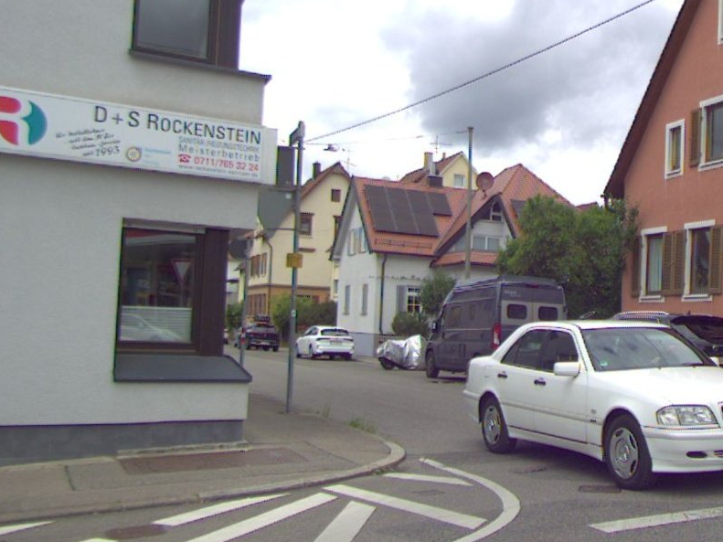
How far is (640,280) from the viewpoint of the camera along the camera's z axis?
22200mm

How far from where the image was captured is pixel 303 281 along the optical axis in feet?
239

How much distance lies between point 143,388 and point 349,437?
2309 mm

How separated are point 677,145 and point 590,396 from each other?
576 inches

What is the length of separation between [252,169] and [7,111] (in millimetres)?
2331

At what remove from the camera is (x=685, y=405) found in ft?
23.6

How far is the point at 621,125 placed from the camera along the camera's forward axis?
2219 centimetres

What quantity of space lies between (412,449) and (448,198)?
38.8m

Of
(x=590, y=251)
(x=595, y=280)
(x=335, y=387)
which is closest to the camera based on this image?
(x=335, y=387)

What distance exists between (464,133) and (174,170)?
24239mm

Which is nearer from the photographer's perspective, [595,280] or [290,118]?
[290,118]

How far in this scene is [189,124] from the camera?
9.86 meters

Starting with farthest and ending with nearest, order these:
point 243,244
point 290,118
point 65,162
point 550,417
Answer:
point 243,244 → point 290,118 → point 65,162 → point 550,417

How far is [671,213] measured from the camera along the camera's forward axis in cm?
2086

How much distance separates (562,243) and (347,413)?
449 inches

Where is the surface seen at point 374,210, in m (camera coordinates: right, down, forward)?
(0.78, -2.93, 45.90)

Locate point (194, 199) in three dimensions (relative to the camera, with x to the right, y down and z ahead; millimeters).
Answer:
(-1718, -718, 10010)

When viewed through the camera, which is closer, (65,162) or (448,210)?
(65,162)

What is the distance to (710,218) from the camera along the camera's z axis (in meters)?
19.4

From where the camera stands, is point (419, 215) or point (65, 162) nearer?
point (65, 162)

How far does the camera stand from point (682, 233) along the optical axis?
20.5 metres

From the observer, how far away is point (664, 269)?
826 inches

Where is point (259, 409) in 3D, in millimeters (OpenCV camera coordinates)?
(-1463, 1976, 13757)
